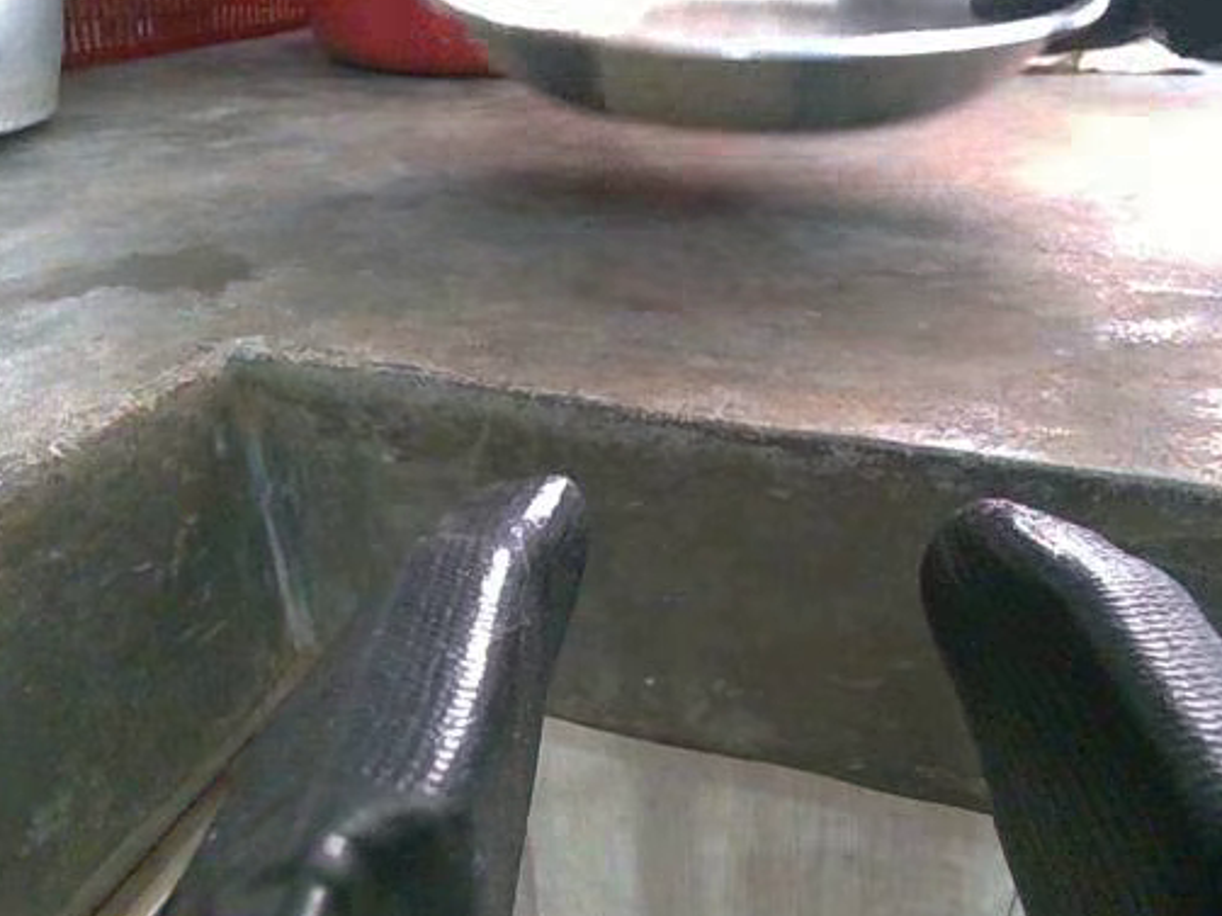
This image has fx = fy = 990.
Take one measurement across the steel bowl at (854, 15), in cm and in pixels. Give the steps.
Physical size ≈ 15.1 cm
Edges: (455, 15), (1099, 15)
Size in pixels = 1099 − 455 = 644 px
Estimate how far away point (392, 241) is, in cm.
24.5
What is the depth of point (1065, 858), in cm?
7.2
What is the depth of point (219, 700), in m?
0.197
